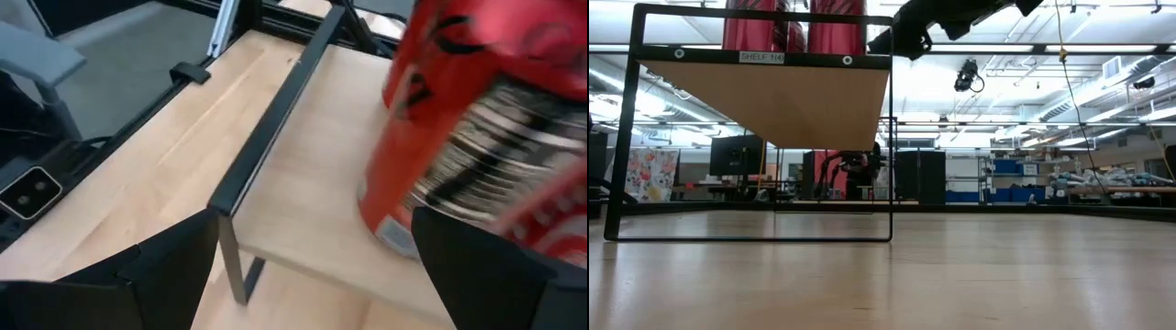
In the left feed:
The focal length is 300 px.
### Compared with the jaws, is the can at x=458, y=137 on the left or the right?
right

